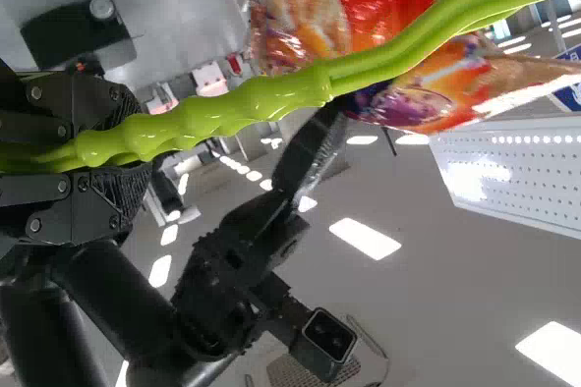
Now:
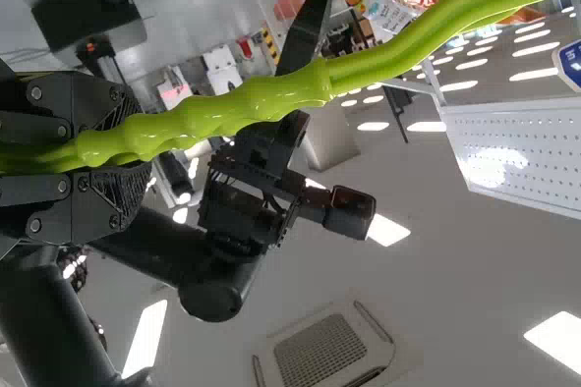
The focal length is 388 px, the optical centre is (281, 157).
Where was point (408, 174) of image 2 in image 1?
[397, 187]
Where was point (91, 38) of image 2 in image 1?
[80, 58]
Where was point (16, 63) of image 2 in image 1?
hidden
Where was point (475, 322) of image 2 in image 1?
[467, 335]
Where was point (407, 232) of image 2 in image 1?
[398, 245]
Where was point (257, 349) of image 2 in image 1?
[249, 368]
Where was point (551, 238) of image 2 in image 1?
[538, 248]
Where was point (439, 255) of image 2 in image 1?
[430, 268]
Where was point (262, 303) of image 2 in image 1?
hidden
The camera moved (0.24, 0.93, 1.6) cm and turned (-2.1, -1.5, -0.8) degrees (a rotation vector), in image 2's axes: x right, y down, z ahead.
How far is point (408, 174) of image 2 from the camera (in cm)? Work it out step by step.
Match in image 1: (397, 187)
Lens distortion: small
With the camera's turn undone = (397, 187) rotated by (2.1, 1.5, 0.8) degrees = (408, 175)
Shift in y = 175 - 174 = 1 px, too small to triangulate
Depth by eye ≈ 409.0 cm
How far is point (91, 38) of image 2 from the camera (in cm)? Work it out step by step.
Match in image 1: (80, 58)
Lens distortion: small
With the camera's turn undone = (80, 58) rotated by (2.1, 1.5, 0.8) degrees = (92, 41)
Shift in y = 41 - 38 = 3 px, too small to triangulate
Depth by eye ≈ 232.9 cm
